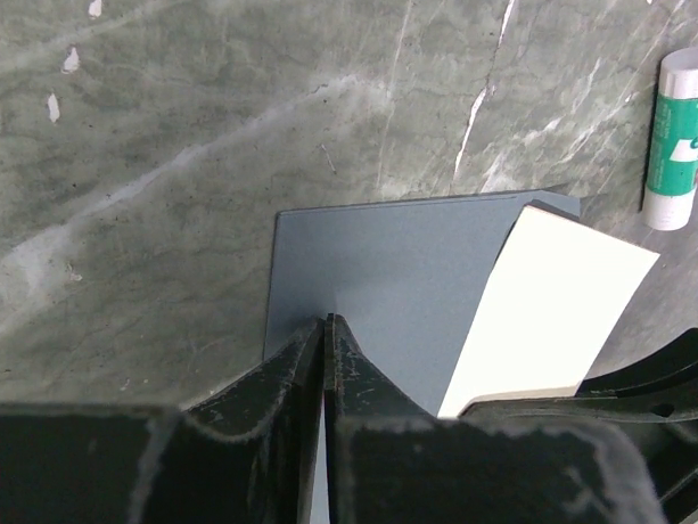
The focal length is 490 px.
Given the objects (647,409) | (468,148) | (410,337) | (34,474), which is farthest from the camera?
(647,409)

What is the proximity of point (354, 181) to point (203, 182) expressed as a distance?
4.3 cm

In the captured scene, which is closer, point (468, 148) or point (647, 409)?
point (468, 148)

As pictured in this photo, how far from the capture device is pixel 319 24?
0.110 meters

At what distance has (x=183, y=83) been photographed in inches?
3.92

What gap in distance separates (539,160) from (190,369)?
13.8 centimetres

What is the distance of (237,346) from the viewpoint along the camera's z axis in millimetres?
139

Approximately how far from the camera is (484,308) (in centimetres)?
19.7

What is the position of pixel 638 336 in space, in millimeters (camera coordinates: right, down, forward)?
(195, 50, 332)

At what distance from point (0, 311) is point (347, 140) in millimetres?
88

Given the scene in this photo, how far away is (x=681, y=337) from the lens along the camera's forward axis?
233 mm

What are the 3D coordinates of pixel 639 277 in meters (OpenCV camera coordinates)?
(0.116, 0.006, 0.198)

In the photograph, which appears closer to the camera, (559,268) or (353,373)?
(353,373)

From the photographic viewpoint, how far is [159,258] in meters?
0.114

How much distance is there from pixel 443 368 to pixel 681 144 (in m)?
0.135

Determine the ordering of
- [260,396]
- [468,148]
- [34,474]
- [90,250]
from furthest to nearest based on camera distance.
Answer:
1. [468,148]
2. [90,250]
3. [260,396]
4. [34,474]

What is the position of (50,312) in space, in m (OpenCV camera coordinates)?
(-0.065, 0.011, 0.105)

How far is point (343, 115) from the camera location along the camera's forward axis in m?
0.124

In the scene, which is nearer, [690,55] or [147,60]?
[147,60]

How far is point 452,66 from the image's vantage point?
0.448 ft

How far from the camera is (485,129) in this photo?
156 millimetres

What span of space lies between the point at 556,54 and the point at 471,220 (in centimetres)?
5.9
